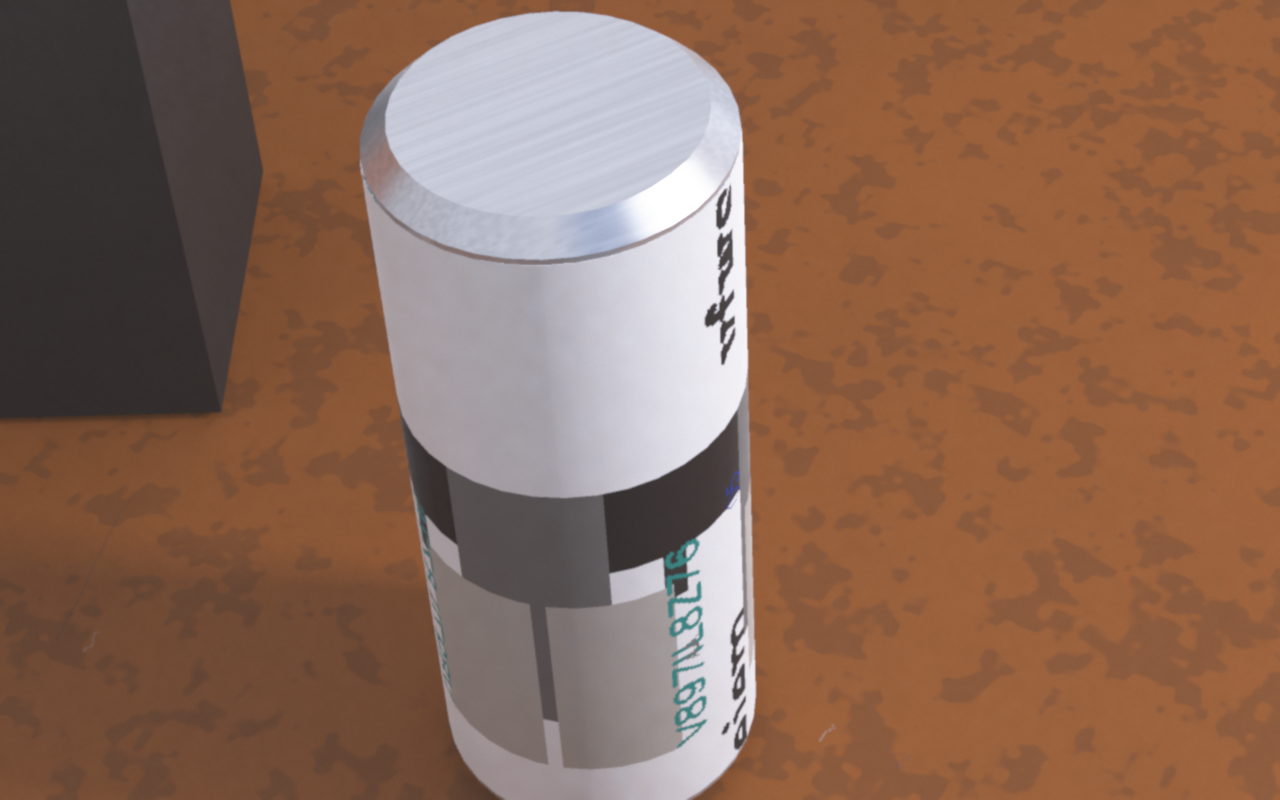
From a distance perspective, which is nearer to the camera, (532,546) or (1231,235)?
(532,546)

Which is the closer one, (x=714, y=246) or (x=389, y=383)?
(x=714, y=246)

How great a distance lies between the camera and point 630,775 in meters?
0.42

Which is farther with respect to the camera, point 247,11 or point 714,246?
point 247,11

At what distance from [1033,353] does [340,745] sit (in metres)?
0.16

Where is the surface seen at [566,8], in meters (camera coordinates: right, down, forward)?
(-0.017, -0.091, 0.594)

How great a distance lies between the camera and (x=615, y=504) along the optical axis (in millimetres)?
372

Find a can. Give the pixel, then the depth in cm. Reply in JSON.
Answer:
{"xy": [574, 398], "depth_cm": 35.5}

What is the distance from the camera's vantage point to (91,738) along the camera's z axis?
1.474 feet

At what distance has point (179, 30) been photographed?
0.47m

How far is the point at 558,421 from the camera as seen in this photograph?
358 millimetres

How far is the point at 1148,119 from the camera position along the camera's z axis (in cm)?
55.6

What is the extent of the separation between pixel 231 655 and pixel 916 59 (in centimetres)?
21.5

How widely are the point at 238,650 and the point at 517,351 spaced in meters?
0.14

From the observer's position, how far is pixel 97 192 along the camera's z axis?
18.23 inches

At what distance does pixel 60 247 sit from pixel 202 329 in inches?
1.24

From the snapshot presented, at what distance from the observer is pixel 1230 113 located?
556 millimetres

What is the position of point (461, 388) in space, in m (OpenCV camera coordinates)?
(-0.025, -0.002, 0.359)
